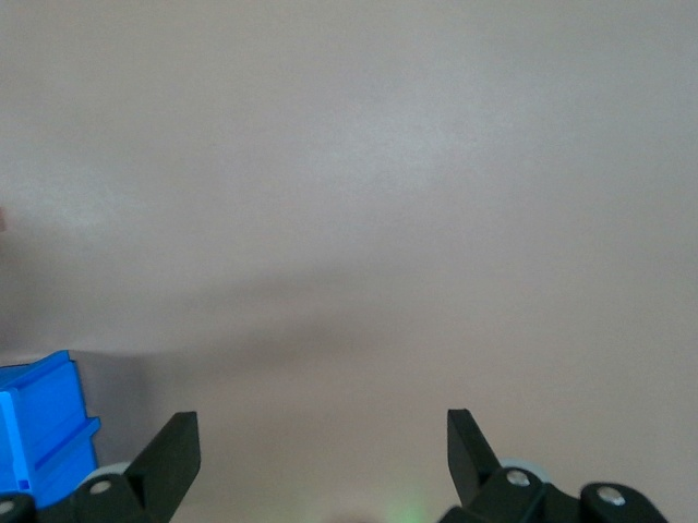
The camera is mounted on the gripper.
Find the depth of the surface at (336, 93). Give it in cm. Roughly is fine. 60
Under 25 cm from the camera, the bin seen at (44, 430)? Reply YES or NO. NO
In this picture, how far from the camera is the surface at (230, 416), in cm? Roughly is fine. 68
